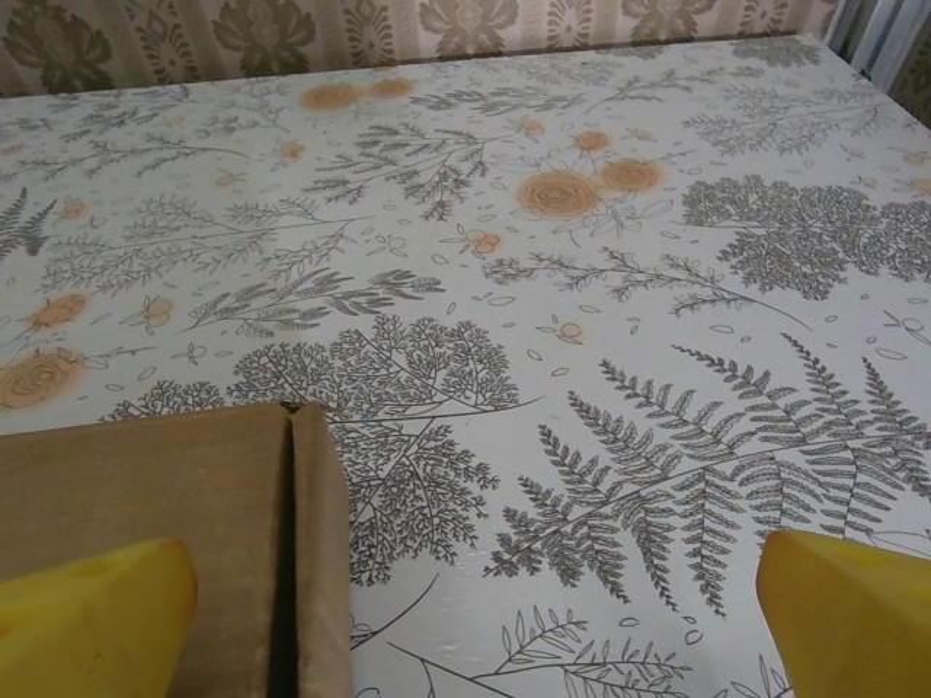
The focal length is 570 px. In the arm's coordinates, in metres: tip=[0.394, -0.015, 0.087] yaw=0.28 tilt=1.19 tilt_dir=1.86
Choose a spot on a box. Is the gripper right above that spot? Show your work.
Box: at (221, 480)
Where the gripper would land: (489, 678)
Offset right in the image ~ -0.057 m
Offset up in the image ~ 0.029 m
Image right, in the arm's axes = (cos(yaw), sin(yaw)) = (cos(0.28), sin(0.28)) = (0.961, 0.276)
Image up, in the arm's axes = (-sin(yaw), cos(yaw)) = (-0.276, 0.961)
Move = offset right * image right + offset up * image up = -0.057 * (0.961, 0.276) + 0.029 * (-0.276, 0.961) = (-0.063, 0.012) m
New position = tip + move = (0.394, -0.015) + (-0.063, 0.012) = (0.331, -0.003) m
Distance to move = sqrt((-0.063)**2 + 0.012**2) = 0.064 m
Lined up (within 0.02 m)? 0.064 >= 0.02, so no
